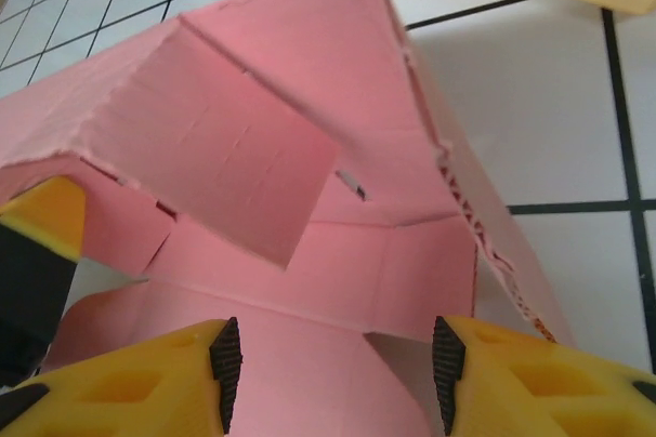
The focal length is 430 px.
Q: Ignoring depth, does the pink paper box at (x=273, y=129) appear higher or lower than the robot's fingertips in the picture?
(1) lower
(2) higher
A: 2
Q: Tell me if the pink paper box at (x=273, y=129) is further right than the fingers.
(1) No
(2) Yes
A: 1
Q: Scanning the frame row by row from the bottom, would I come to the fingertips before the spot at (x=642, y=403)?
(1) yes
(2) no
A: 2
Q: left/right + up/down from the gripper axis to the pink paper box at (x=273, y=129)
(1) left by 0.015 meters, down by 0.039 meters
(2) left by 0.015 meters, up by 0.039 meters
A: 2
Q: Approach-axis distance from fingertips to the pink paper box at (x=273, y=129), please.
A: 0.027 meters
